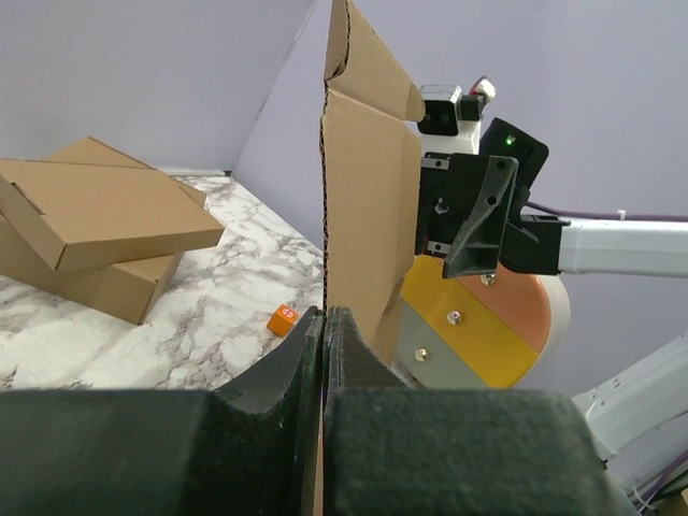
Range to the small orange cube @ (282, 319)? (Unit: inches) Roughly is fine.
22 inches
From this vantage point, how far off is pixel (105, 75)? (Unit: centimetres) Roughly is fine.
60 centimetres
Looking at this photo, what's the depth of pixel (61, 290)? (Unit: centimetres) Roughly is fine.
42 centimetres
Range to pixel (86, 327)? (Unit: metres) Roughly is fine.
0.41 metres
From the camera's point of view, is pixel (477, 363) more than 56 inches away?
Nope
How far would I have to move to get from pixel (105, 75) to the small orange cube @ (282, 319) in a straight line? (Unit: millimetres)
431 millimetres
